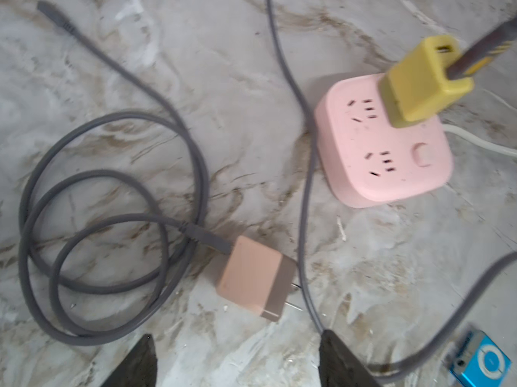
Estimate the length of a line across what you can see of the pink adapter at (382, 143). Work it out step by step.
Actual size ≈ 9.7 cm
Opposite edges: (363, 76), (398, 199)
Apparent size = √((398 − 363)² + (199 − 76)²) = 128 px
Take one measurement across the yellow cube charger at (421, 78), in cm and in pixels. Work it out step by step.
Actual size ≈ 4.2 cm
Opposite edges: (406, 56), (441, 109)
Apparent size = √((441 − 406)² + (109 − 56)²) = 64 px
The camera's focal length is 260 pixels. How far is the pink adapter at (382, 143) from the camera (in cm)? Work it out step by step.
Distance = focal length × actual size / apparent size = 260 × 9.7 / 128 = 19.7 cm
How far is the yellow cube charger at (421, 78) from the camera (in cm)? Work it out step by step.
Distance = focal length × actual size / apparent size = 260 × 4.2 / 64 = 17.1 cm
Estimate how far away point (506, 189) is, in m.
0.245
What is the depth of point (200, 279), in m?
0.187
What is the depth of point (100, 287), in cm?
17.4
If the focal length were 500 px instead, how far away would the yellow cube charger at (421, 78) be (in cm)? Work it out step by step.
Distance = focal length × actual size / apparent size = 500 × 4.2 / 64 = 32.8 cm
